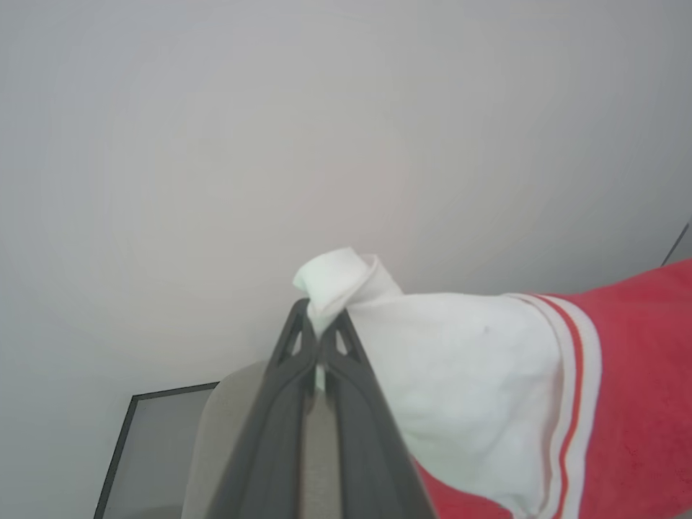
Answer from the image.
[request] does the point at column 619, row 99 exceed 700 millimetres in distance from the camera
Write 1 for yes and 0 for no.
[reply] 0
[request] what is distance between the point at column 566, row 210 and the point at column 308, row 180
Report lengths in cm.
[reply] 39.1
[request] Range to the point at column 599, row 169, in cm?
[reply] 49.8
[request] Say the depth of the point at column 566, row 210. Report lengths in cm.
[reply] 55.0
